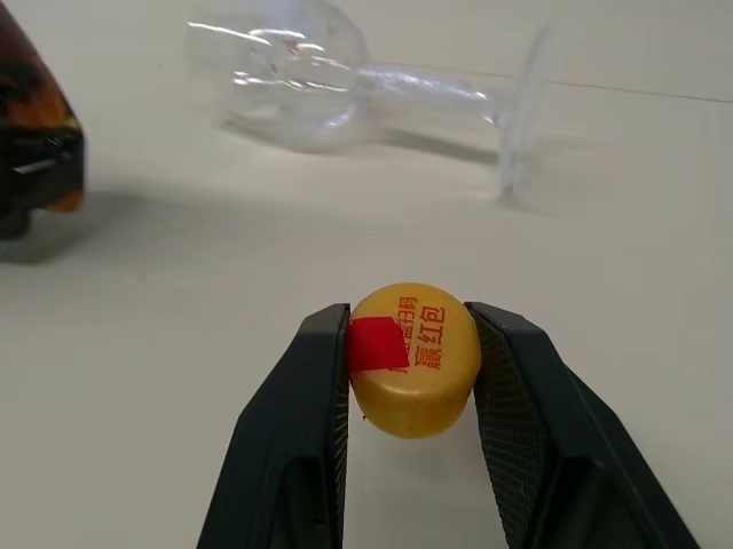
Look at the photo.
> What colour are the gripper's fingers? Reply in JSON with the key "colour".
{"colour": "black"}
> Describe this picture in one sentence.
A black two-fingered gripper holds an object with a rounded yellow top bearing red Chinese characters and a red patch, above a whitish surface where a clear stemmed glass lies on its side and a dark brown and orange object is partly visible at the left.
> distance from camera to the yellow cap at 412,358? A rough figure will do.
About 8 cm from the camera.
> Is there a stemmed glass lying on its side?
Yes, a clear stemmed glass is lying on its side.
